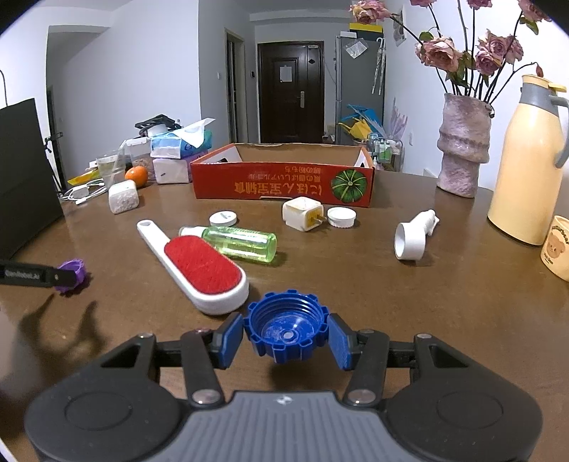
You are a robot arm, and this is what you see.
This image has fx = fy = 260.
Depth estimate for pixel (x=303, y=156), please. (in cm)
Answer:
Roughly 61.4 cm.
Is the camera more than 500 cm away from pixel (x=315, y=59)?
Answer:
No
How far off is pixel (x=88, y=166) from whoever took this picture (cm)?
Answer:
It's about 286.2 cm away.
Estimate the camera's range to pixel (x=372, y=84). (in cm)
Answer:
I'd say 239.8 cm.
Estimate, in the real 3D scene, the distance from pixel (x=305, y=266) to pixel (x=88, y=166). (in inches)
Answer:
I'd say 159.7 in.
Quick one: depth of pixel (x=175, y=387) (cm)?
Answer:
I'd say 16.5 cm.
